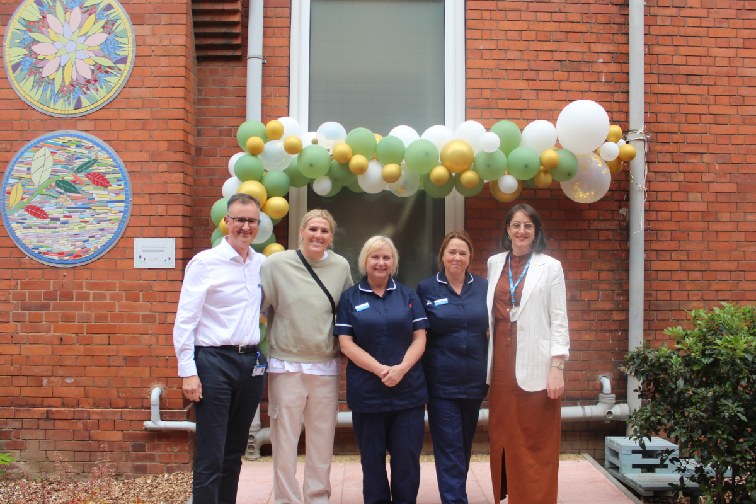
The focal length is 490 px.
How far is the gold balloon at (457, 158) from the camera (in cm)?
338.7
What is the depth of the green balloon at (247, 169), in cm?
342.2
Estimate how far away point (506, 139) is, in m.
3.496
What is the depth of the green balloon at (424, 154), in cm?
340.0
